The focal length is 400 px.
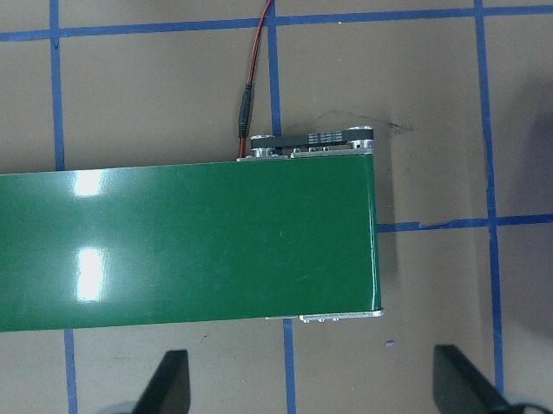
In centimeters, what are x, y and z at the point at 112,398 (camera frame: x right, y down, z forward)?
(-18.4, 21.5, 45.1)

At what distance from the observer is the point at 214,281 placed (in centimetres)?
38.3

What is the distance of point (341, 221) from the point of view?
383 mm

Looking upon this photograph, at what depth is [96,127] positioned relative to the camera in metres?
0.447

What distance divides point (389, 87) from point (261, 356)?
33.5cm

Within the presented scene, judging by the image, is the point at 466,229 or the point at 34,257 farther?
the point at 466,229

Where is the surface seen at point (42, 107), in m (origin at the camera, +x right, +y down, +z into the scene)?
(-0.259, -0.111, 0.446)

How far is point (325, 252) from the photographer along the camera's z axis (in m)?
0.384

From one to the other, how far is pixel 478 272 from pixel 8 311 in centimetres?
49.0

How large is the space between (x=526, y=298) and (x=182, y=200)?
0.397 meters

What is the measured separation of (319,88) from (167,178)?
19.6cm

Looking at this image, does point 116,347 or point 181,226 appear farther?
point 116,347

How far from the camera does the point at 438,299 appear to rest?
45.3 centimetres

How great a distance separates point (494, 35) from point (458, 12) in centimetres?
4.8

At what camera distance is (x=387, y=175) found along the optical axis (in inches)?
17.74

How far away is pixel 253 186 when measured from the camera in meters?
0.382

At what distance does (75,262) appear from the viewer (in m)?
0.383

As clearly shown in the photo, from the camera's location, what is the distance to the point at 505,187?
45.2 centimetres

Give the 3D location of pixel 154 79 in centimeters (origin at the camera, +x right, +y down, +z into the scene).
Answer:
(-13.6, -14.2, 44.7)

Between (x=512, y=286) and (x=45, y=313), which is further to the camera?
(x=512, y=286)

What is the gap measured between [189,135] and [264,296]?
0.196 metres
